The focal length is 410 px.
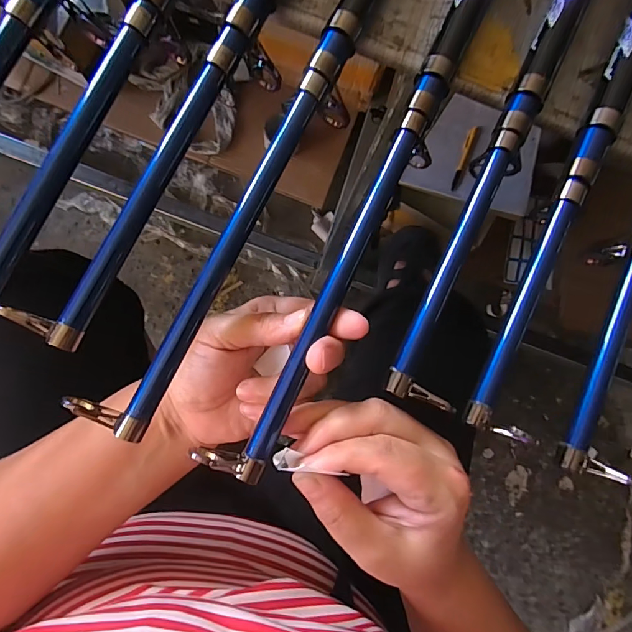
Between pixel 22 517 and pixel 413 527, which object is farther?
pixel 22 517

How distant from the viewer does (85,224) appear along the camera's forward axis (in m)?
0.98

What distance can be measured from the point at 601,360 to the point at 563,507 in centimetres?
105.9

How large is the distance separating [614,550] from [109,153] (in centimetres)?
162.2

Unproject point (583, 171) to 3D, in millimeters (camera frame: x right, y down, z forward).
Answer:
(142, -77, 218)

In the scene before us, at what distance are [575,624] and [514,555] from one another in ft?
0.74

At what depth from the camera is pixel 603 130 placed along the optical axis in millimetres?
221

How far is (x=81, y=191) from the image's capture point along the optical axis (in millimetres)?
987

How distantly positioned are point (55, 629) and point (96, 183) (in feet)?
2.63

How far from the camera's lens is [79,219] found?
98.3 centimetres

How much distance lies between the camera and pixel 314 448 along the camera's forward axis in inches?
7.68

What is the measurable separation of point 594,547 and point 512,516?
249 millimetres

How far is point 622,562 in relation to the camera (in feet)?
3.45

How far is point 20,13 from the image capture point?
0.642 feet

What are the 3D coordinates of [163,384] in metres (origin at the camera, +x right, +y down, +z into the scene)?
(-0.071, 0.032, 0.192)

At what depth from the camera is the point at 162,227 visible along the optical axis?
1004mm

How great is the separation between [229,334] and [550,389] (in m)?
1.10

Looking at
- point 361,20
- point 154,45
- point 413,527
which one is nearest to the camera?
point 413,527

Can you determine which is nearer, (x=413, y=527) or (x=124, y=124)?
(x=413, y=527)

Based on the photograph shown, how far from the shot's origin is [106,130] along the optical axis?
3.254 ft

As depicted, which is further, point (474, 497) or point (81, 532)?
point (474, 497)

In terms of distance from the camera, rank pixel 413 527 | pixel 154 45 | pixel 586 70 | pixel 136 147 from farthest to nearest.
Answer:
1. pixel 136 147
2. pixel 154 45
3. pixel 586 70
4. pixel 413 527

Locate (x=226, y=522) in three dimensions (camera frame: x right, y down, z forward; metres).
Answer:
(-0.076, 0.176, 0.349)
